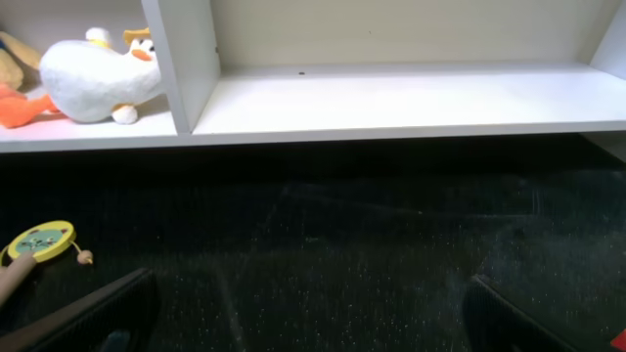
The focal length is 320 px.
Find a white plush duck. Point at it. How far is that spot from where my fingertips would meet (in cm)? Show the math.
Where the fingertips would meet: pixel (312, 277), depth ≈ 9.9 cm
White plush duck: pixel (99, 81), depth ≈ 28.5 cm
Forward = object depth - fingertip depth = 28.5 - 9.9 = 18.6 cm
Right of the fingertips ≈ -19.0 cm
Down from the fingertips ≈ -11.8 cm
Total distance = sqrt(forward^2 + right^2 + down^2) = sqrt(18.6^2 + (-19.0)^2 + (-11.8)^2) = 29.1 cm
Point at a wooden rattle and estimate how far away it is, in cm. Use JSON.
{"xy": [44, 241], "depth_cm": 29.2}
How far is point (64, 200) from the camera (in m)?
0.36
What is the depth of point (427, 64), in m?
0.46
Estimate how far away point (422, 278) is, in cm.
27.6
